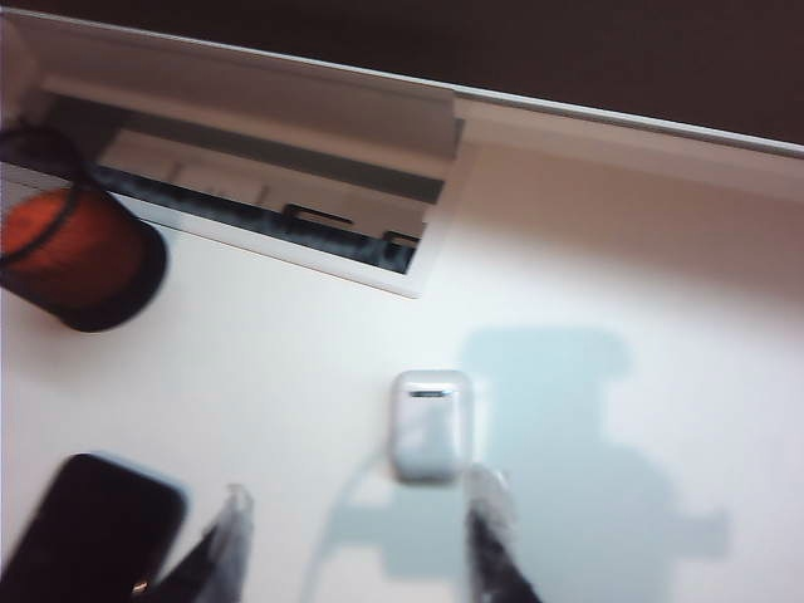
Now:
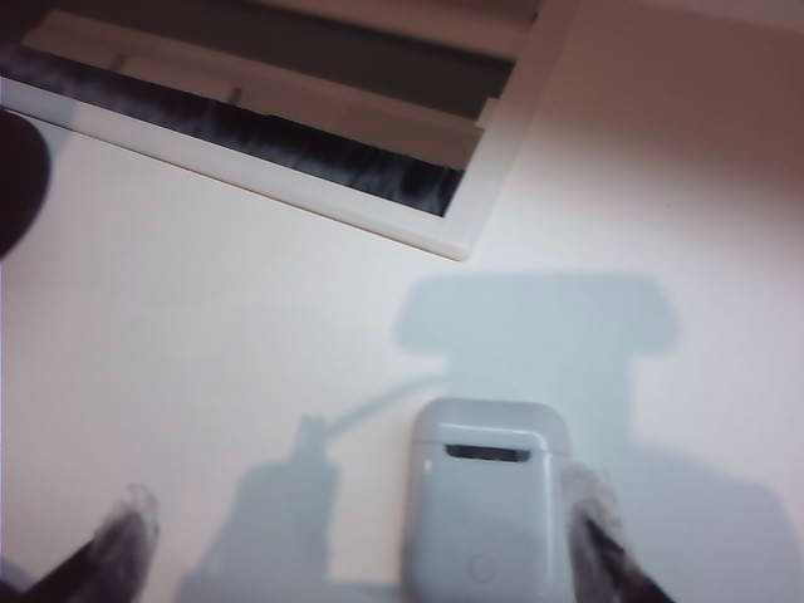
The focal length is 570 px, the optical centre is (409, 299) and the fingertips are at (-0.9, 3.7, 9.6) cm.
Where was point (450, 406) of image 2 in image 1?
[411, 374]
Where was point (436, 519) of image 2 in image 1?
[403, 427]
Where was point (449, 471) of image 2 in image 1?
[409, 404]
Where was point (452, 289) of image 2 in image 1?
[412, 314]
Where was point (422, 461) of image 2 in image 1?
[396, 400]
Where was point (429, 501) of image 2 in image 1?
[400, 419]
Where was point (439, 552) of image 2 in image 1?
[405, 442]
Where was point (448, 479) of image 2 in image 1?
[409, 408]
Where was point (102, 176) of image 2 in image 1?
[200, 258]
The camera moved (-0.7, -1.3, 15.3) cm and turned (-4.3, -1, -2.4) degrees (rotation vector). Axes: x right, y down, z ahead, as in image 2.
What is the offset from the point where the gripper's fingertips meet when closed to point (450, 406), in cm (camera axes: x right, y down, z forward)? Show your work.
Same point in image 1: (411, 374)
Lens distortion: small
Corrected for the turn = (411, 374) rotated by (4.3, 1, 2.4) degrees = (419, 331)
Disparity in y = 331 - 406 = -75 px
Pixels from centre = 331 - 299 = 32 px
Depth = (focal length * move down - pixels from centre * move ahead) / disparity = (570 * (-1.3) - 32 * 15.3) / (-75) = (-741 - 489.6) / (-75) = -1230.6 / (-75) = 16.4 cm
Right of the camera = (x - centre x) * depth / focal length = (450 - 409) * 16.4 / 570 = 1.2 cm
Down from the camera = (y - centre y) * depth / focal length = (406 - 299) * 16.4 / 570 = 3.1 cm
Offset = (right, down, depth) - fingertips = (1.2, 3.1, 16.4) - (-0.9, 3.7, 9.6) = (2.1, -0.6, 6.8) cm
Between the fingers? no
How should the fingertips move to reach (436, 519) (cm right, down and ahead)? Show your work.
Same point in image 1: (403, 427)
Lens distortion: small
Corrected for the turn = (403, 427) rotated by (4.3, 1, 2.4) degrees = (409, 383)
Disparity in y = 383 - 519 = -136 px
Pixels from centre = 383 - 299 = 84 px
Depth = (focal length * move down - pixels from centre * move ahead) / disparity = (570 * (-1.3) - 84 * 15.3) / (-136) = (-741 - 1285.2) / (-136) = -2026.2 / (-136) = 14.9 cm
Right of the camera = (x - centre x) * depth / focal length = (436 - 409) * 14.9 / 570 = 0.7 cm
Down from the camera = (y - centre y) * depth / focal length = (519 - 299) * 14.9 / 570 = 5.8 cm
Offset = (right, down, depth) - fingertips = (0.7, 5.8, 14.9) - (-0.9, 3.7, 9.6) = (1.6, 2.1, 5.3) cm
Between the fingers? no
